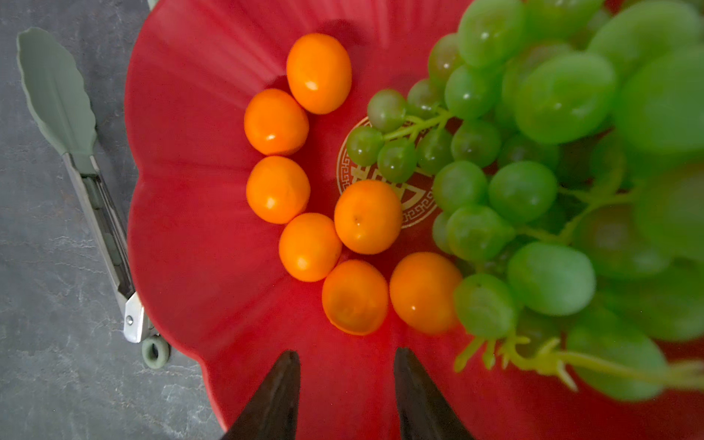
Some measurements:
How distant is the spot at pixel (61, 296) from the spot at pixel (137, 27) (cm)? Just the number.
22.8
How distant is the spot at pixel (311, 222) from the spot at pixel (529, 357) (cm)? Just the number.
9.2
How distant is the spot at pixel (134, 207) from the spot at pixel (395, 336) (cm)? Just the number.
14.2
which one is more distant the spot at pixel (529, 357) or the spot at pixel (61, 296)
spot at pixel (61, 296)
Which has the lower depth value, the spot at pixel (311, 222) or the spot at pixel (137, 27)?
spot at pixel (311, 222)
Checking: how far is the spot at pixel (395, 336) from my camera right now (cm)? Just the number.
12.7
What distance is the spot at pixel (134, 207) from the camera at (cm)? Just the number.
11.9
